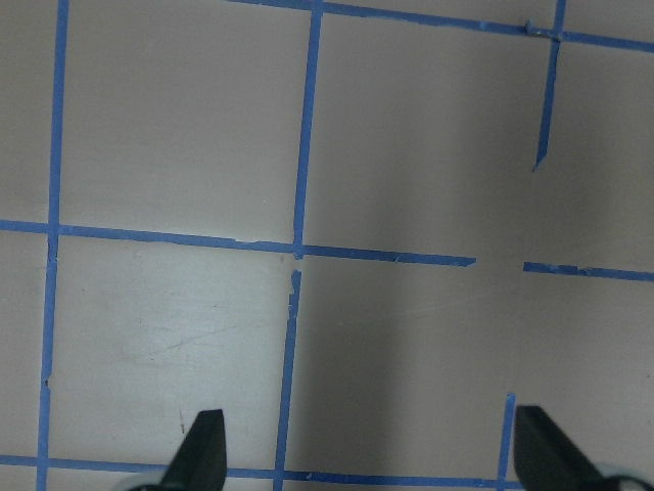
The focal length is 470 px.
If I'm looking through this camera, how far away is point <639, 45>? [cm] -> 49.0 centimetres
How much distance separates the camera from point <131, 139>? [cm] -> 46.5 centimetres
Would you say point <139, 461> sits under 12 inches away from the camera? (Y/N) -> N
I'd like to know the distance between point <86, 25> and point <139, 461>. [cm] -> 43.9 centimetres
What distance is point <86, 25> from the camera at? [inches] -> 17.9 inches
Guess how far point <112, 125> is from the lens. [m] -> 0.463 metres
